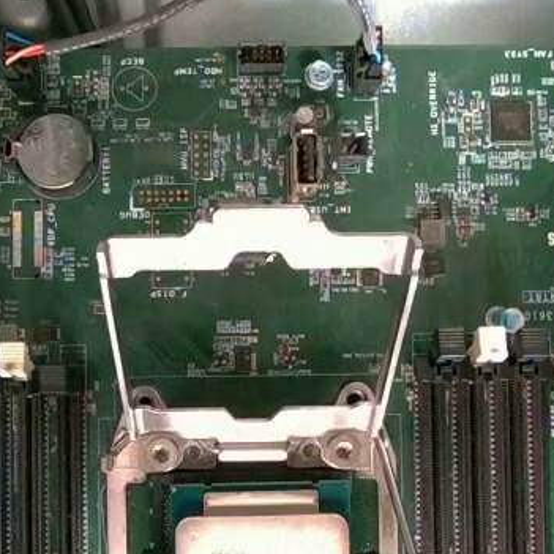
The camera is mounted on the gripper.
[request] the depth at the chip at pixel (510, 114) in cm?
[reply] 16.9 cm
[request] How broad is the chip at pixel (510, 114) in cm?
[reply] 1.1 cm
